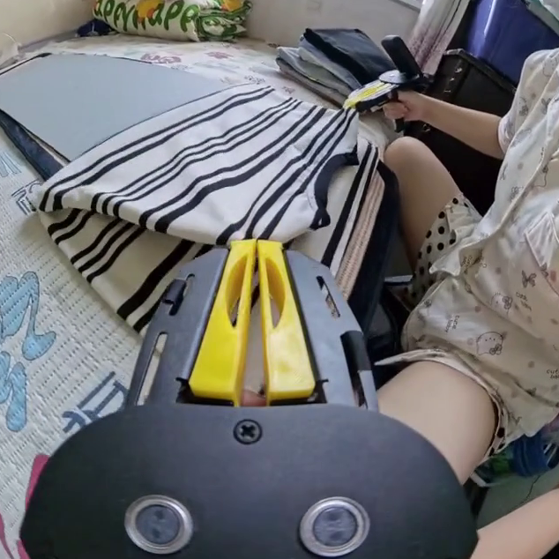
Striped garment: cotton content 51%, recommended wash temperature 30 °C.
(1) Distance of point column 280, row 27 from the lens? A rough figure will do.
Solution: about 1186 millimetres
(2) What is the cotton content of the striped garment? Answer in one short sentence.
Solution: The striped garment's cotton content is 51%.
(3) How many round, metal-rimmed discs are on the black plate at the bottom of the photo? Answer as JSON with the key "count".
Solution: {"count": 2}
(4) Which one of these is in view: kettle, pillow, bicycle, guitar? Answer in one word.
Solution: Pillow
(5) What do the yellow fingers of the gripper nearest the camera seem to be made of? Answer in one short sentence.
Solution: They seem to be made of plastic.
(6) How far off is the grey board at column 84, row 102 from whoever took this picture? A rough figure will do.
Solution: about 386 millimetres
